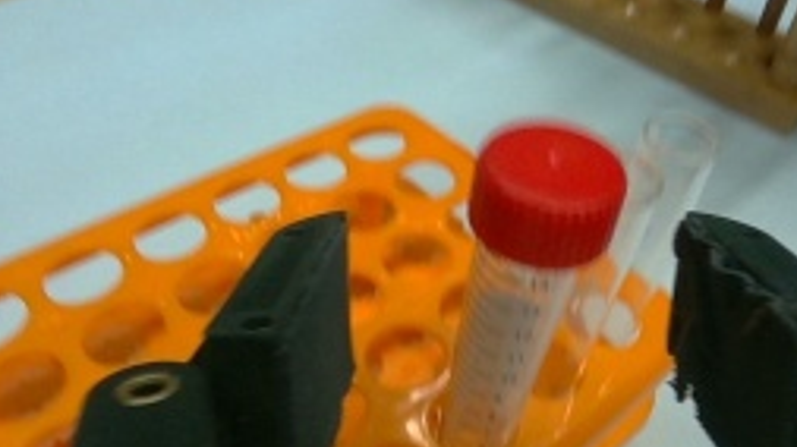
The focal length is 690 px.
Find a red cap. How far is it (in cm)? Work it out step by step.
Pixel: (549, 177)
Edges: (474, 177), (617, 213)
Apparent span = sqrt((617 - 474)^2 + (213 - 177)^2) = 147 px
Actual span: about 1.9 cm
Distance from the camera = focal length * actual span / apparent span = 690 * 1.9 / 147 = 8.9 cm
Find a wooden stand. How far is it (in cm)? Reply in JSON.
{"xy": [757, 64], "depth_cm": 33.3}
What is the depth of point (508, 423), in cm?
12.9
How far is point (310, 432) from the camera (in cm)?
8.0
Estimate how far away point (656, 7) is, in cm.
36.6
